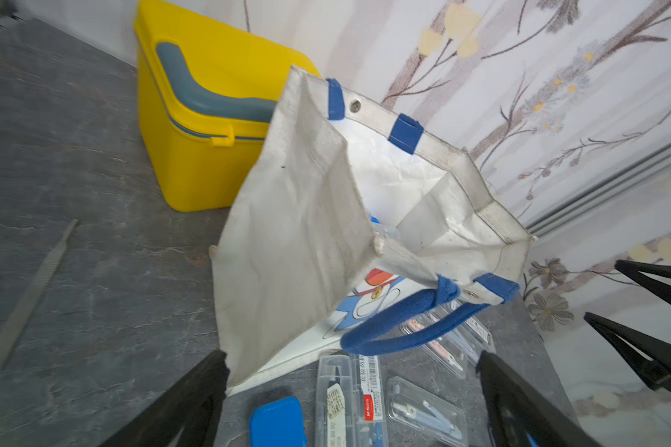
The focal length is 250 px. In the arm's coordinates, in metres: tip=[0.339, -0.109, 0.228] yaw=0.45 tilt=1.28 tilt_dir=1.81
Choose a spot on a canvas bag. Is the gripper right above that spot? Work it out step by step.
Canvas bag: pixel (367, 152)
Spot straight below the gripper: (218, 421)
Offset right in the image ≈ 0.063 m
Offset up in the image ≈ 0.256 m
Image right, in the arm's axes = (cos(yaw), sin(yaw)) = (cos(0.45), sin(0.45)) = (0.900, 0.435)
Image up, in the arm's axes = (-sin(yaw), cos(yaw)) = (-0.435, 0.900)
Move = offset right * image right + offset up * image up = 0.063 * (0.900, 0.435) + 0.256 * (-0.435, 0.900) = (-0.055, 0.258) m
New position = tip + move = (0.339, -0.109) + (-0.055, 0.258) = (0.284, 0.149) m
Distance to move = sqrt((-0.055)^2 + 0.258^2) = 0.264 m
Lined up (within 0.02 m)? 0.264 >= 0.02, so no
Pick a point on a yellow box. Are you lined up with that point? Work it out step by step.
Yellow box: pixel (213, 72)
Spot straight below the gripper: (218, 421)
Offset right in the image ≈ -0.118 m
Offset up in the image ≈ 0.226 m
Image right, in the arm's axes = (cos(yaw), sin(yaw)) = (cos(0.45), sin(0.45)) = (0.900, 0.435)
Image up, in the arm's axes = (-sin(yaw), cos(yaw)) = (-0.435, 0.900)
Move = offset right * image right + offset up * image up = -0.118 * (0.900, 0.435) + 0.226 * (-0.435, 0.900) = (-0.205, 0.152) m
New position = tip + move = (0.339, -0.109) + (-0.205, 0.152) = (0.134, 0.043) m
Distance to move = sqrt((-0.205)^2 + 0.152^2) = 0.255 m
Lined up (within 0.02 m)? 0.255 >= 0.02, so no
